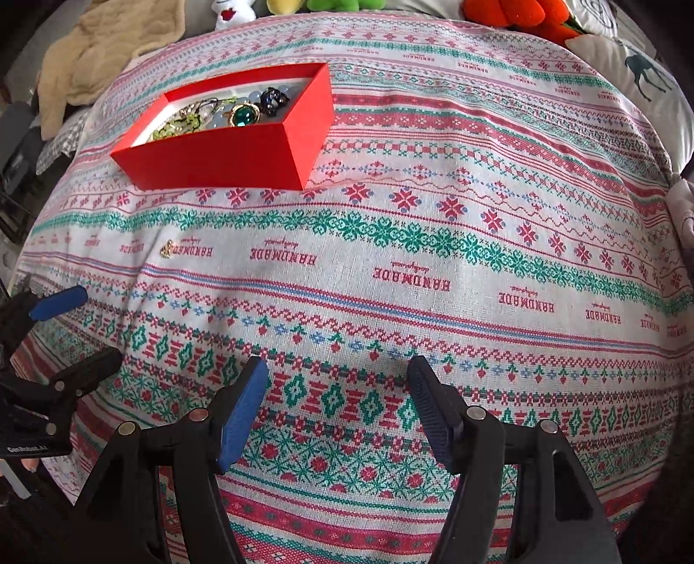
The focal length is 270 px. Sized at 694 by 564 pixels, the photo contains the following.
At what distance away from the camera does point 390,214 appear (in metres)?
0.15

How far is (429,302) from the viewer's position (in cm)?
13.0

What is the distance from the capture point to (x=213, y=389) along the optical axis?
11.9cm

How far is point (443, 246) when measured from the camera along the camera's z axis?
139 mm

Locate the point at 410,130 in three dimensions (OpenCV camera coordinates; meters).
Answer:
(0.057, -0.131, 0.182)

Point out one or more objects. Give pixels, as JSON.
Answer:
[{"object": "green-stoned ring", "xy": [243, 115]}, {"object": "beige blanket", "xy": [108, 47]}, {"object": "deer-print pillow", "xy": [641, 73]}]

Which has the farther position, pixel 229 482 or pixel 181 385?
pixel 181 385

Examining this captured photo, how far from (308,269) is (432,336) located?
0.238 ft

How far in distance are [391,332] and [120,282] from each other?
7.93 inches

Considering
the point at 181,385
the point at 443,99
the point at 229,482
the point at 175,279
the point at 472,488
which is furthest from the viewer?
the point at 443,99

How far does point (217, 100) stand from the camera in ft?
0.55

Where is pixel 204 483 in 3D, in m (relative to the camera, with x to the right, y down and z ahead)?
(-0.033, 0.047, 0.047)

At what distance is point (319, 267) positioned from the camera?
14.0 cm

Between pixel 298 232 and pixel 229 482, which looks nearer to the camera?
pixel 229 482

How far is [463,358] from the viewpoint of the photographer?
121mm

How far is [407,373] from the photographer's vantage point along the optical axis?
122mm

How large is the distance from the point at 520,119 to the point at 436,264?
8.44 inches

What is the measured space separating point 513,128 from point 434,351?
8.61 inches
